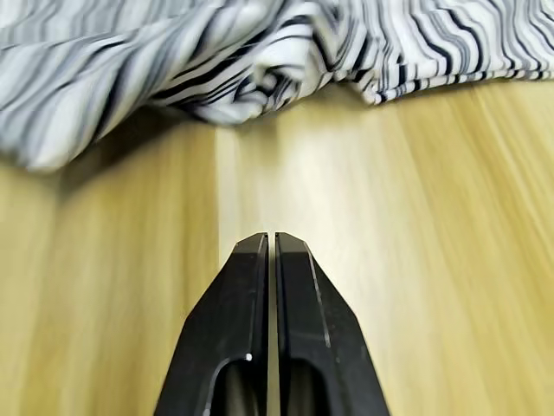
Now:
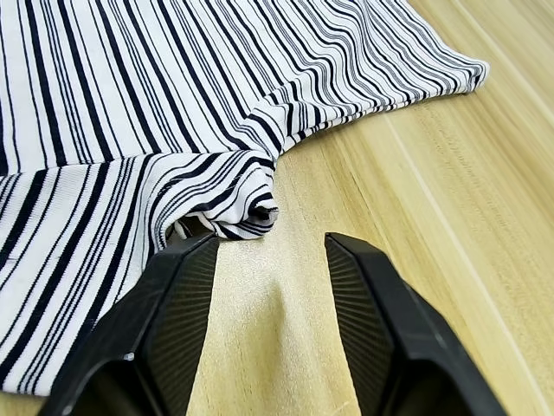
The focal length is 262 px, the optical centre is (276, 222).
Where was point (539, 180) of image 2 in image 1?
out of view
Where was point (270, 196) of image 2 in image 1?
moved
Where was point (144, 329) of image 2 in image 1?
on the gripper
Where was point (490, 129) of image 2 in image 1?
out of view
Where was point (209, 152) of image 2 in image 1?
moved
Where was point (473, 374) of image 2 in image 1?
on the gripper
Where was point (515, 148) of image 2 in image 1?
out of view
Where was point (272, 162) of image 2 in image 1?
moved
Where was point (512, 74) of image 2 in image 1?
out of view
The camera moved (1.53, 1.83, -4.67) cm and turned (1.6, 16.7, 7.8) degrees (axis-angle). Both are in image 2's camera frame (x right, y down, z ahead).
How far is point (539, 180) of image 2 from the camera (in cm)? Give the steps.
Same point in image 1: out of view, so can't triangulate
Depth ~ 20.6 cm
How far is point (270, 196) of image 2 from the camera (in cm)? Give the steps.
Same point in image 1: it moved, so can't triangulate
Depth ~ 13.1 cm
